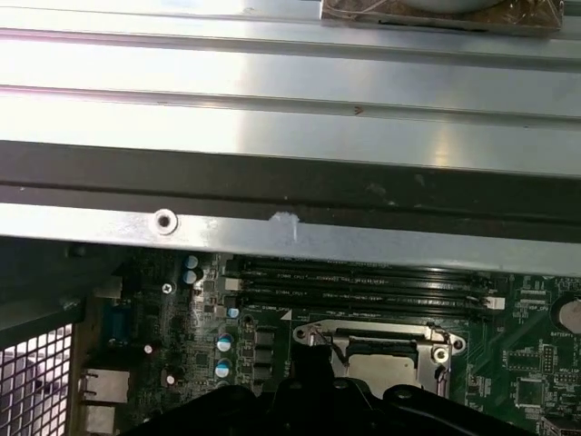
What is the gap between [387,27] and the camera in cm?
24.3

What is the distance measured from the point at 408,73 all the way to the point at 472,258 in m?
0.211

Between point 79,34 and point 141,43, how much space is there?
0.043 metres

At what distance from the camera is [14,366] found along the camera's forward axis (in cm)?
14.4

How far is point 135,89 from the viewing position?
0.797 ft

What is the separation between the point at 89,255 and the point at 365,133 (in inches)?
7.12

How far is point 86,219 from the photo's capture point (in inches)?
2.71

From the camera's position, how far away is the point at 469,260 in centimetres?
6.8

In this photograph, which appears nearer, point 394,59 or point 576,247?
point 576,247

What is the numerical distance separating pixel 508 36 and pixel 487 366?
0.218 m

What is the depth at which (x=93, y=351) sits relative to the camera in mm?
197

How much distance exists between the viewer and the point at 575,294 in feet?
0.699

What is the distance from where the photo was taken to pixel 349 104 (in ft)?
0.801

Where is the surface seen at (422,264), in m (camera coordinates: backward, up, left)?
(-0.069, -0.008, -0.026)

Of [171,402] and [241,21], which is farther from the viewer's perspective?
[241,21]

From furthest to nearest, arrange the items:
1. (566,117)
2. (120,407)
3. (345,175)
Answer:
(566,117) → (120,407) → (345,175)

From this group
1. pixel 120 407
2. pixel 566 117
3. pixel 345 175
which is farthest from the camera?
pixel 566 117

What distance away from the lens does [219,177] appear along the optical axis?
0.067 meters

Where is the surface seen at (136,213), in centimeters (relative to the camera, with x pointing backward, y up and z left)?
(-6.9, 0.2, 2.9)

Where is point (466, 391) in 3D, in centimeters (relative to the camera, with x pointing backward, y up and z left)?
(-21.3, -10.1, -10.6)

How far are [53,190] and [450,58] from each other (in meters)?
0.257

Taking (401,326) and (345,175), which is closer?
(345,175)

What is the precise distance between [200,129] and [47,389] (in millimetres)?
168
